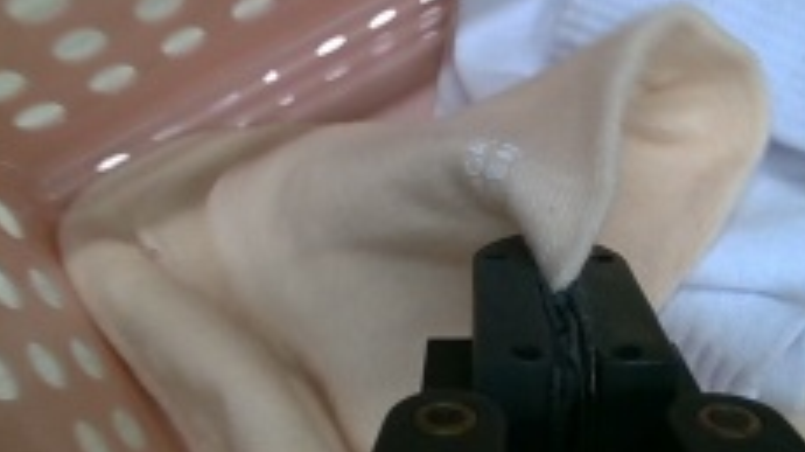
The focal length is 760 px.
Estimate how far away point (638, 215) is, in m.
0.12
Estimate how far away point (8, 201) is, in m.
0.14
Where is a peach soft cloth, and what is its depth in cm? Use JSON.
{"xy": [271, 247], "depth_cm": 15.2}
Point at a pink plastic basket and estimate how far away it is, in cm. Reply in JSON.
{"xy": [29, 5], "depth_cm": 11.4}
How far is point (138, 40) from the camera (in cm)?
13.7
